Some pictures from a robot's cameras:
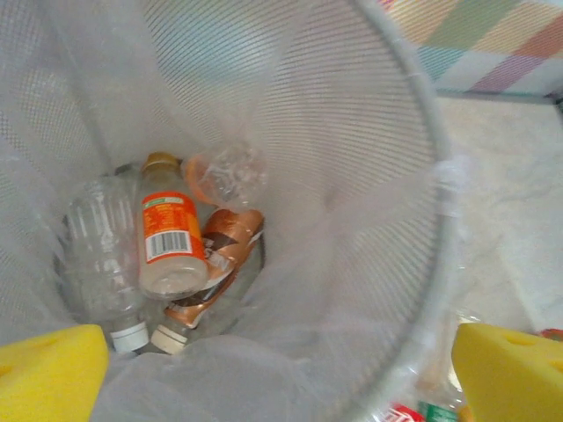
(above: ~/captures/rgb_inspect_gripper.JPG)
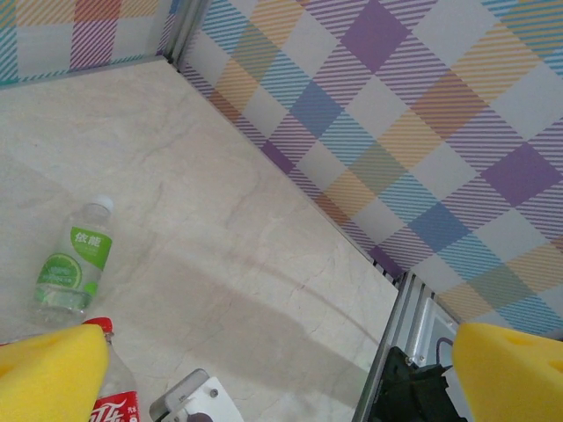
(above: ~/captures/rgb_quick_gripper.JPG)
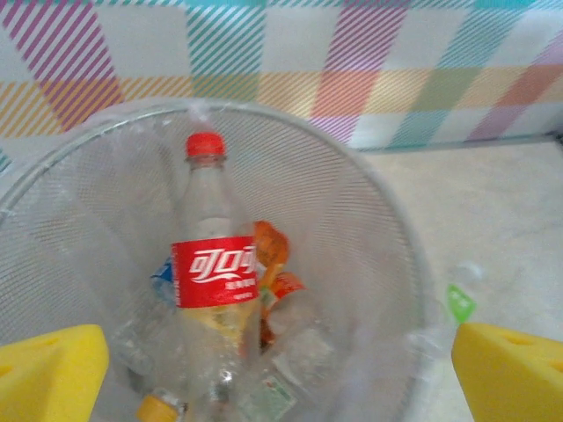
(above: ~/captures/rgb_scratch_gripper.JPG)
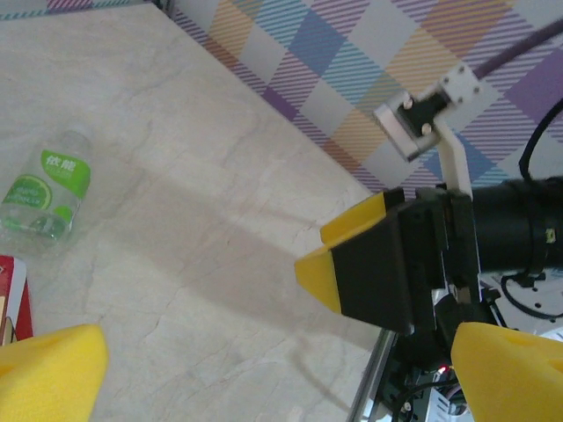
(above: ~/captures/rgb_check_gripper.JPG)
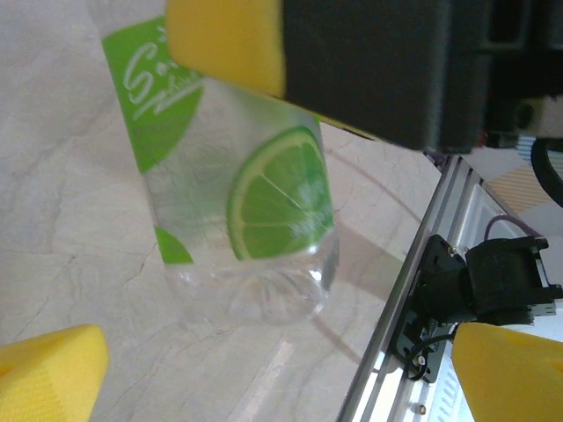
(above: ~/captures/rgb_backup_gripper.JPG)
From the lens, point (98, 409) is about 9.9 in away.
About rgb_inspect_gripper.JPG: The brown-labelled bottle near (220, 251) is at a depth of 14.0 in.
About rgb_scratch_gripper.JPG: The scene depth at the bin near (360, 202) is 10.1 in.
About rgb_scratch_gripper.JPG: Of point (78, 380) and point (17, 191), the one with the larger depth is point (17, 191).
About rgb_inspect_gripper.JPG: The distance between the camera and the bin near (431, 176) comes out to 6.3 in.
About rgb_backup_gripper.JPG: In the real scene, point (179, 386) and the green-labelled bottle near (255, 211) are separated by 9.5 in, point to point.
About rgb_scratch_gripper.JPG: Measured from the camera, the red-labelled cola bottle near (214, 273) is 9.1 in away.
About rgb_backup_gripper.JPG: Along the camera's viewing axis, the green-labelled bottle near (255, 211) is 4.1 in out.
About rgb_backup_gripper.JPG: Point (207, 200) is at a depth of 4.2 in.
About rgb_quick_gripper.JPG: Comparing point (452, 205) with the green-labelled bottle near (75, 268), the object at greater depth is point (452, 205).
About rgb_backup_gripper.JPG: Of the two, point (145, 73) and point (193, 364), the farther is point (193, 364).
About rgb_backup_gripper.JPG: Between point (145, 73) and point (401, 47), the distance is 2.7 in.
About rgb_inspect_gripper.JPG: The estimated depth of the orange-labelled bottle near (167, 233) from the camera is 12.1 in.
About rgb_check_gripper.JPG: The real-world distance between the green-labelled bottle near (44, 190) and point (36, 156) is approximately 1.9 in.
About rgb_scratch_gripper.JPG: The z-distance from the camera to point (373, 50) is 18.0 in.
